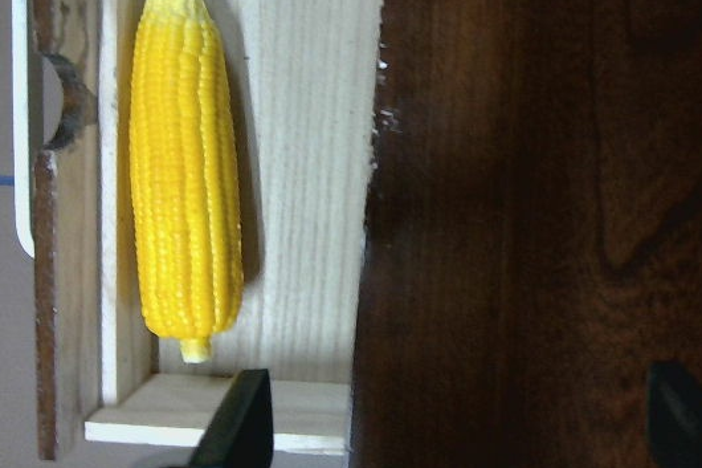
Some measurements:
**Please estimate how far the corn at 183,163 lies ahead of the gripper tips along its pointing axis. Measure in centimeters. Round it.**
13 cm.

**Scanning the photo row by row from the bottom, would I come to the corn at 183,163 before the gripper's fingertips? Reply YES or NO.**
NO.

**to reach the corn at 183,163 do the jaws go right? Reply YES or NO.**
NO.

